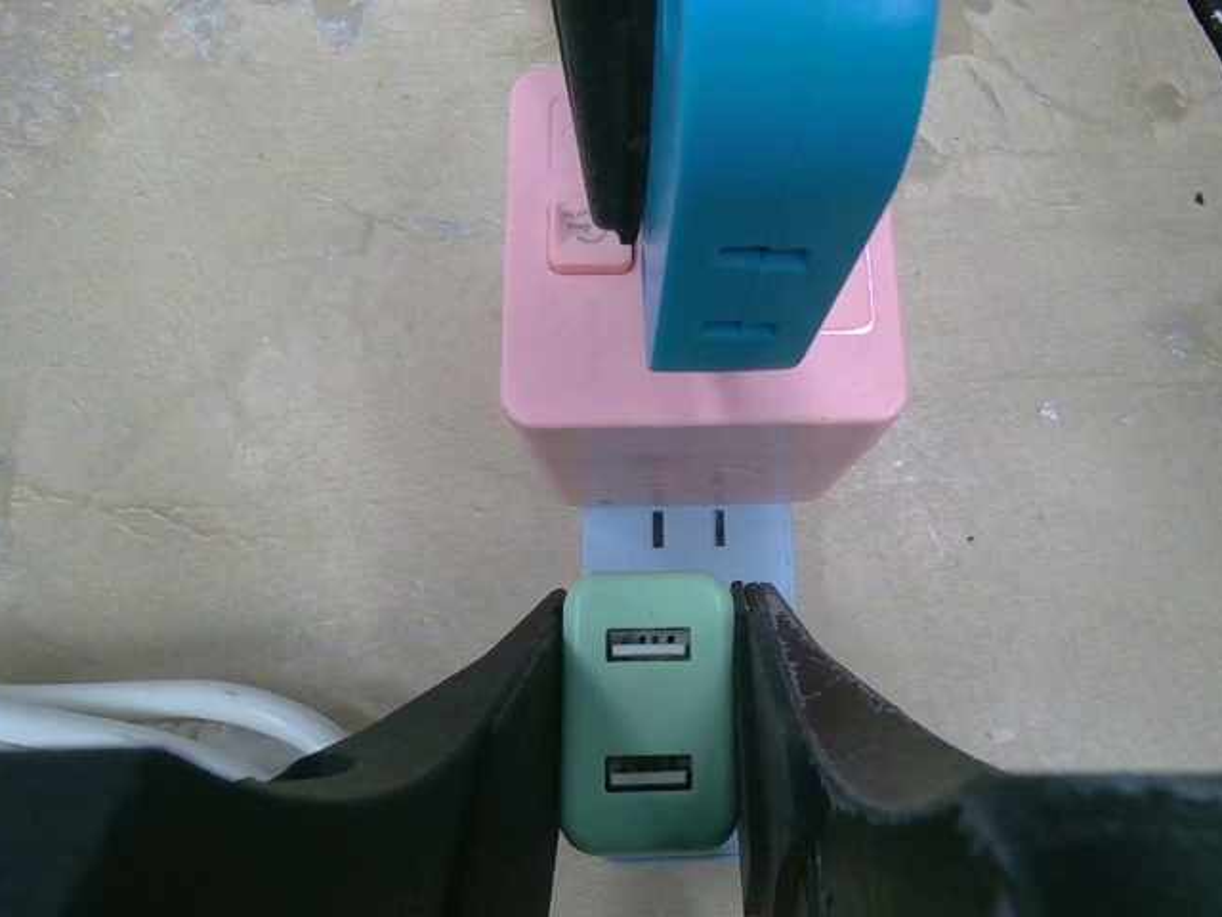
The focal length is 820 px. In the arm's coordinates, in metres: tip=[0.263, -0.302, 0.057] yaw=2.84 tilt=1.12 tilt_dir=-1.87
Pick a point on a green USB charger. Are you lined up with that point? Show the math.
Green USB charger: at (648, 734)
Going straight down, the gripper lands at: (667, 600)
Error right in the picture: about -0.001 m
Error up in the picture: about -0.022 m
Picture right, in the arm's axes = (cos(yaw), sin(yaw)) = (cos(2.84), sin(2.84)) = (-0.955, 0.297)
Picture up, in the arm's axes = (-sin(yaw), cos(yaw)) = (-0.297, -0.955)
Move = error right * picture right + error up * picture up = -0.001 * (-0.955, 0.297) + (-0.022) * (-0.297, -0.955) = (0.007, 0.021) m
New position = tip + move = (0.263, -0.302) + (0.007, 0.021) = (0.270, -0.281) m
Length of the move = sqrt(0.007^2 + 0.021^2) = 0.022 m
Lined up (within 0.02 m)? 0.022 >= 0.02, so no
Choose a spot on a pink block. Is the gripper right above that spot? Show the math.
Pink block: at (699, 392)
Going straight down, the gripper lands at: (667, 600)
Error right in the picture: about 0.005 m
Error up in the picture: about 0.025 m
Picture right, in the arm's axes = (cos(yaw), sin(yaw)) = (cos(2.84), sin(2.84)) = (-0.955, 0.297)
Picture up, in the arm's axes = (-sin(yaw), cos(yaw)) = (-0.297, -0.955)
Move = error right * picture right + error up * picture up = 0.005 * (-0.955, 0.297) + 0.025 * (-0.297, -0.955) = (-0.012, -0.022) m
New position = tip + move = (0.263, -0.302) + (-0.012, -0.022) = (0.251, -0.324) m
Length of the move = sqrt((-0.012)^2 + (-0.022)^2) = 0.025 m
Lined up (within 0.02 m)? 0.025 >= 0.02, so no
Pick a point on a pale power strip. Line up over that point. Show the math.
Pale power strip: at (757, 541)
Going straight down, the gripper lands at: (667, 600)
Error right in the picture: about 0.018 m
Error up in the picture: about 0.014 m
Picture right, in the arm's axes = (cos(yaw), sin(yaw)) = (cos(2.84), sin(2.84)) = (-0.955, 0.297)
Picture up, in the arm's axes = (-sin(yaw), cos(yaw)) = (-0.297, -0.955)
Move = error right * picture right + error up * picture up = 0.018 * (-0.955, 0.297) + 0.014 * (-0.297, -0.955) = (-0.021, -0.008) m
New position = tip + move = (0.263, -0.302) + (-0.021, -0.008) = (0.242, -0.310) m
Length of the move = sqrt((-0.021)^2 + (-0.008)^2) = 0.022 m
Already lined up (within 0.02 m)? 0.022 >= 0.02, so no
